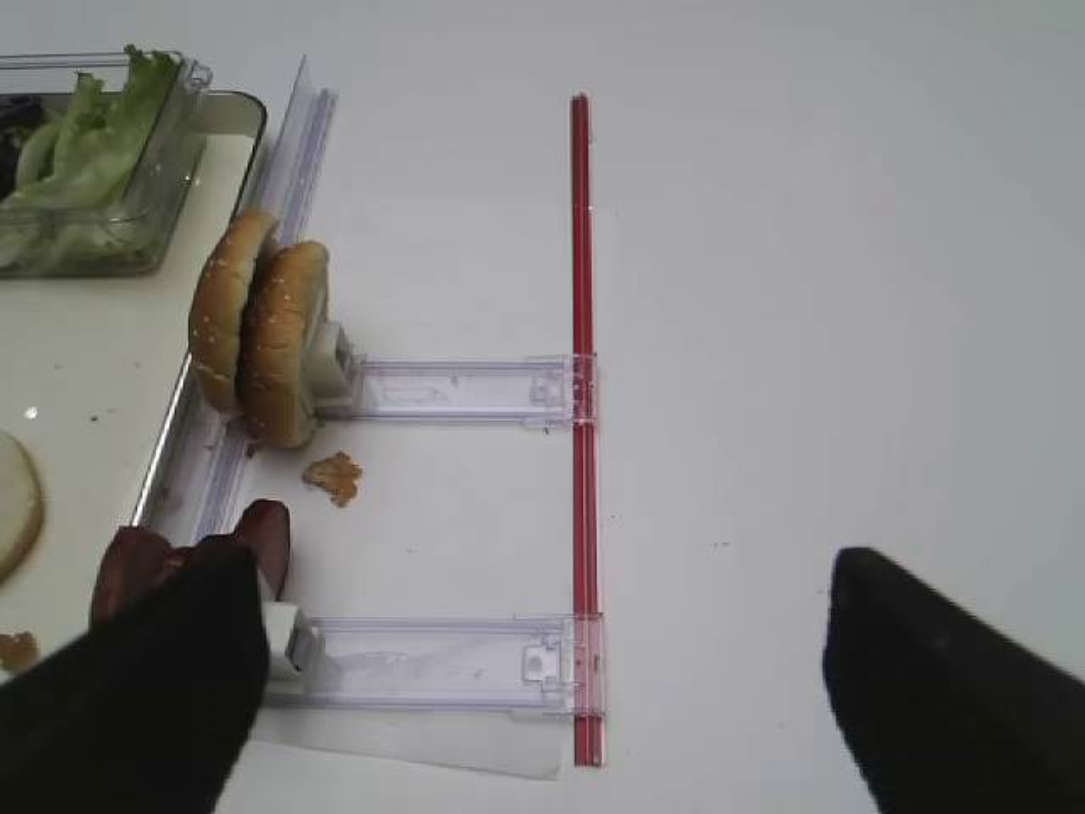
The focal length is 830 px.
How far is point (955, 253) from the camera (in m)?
0.45
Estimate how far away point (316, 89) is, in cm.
54.3
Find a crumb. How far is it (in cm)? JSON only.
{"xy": [336, 473], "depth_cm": 37.8}
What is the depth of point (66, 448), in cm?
38.6
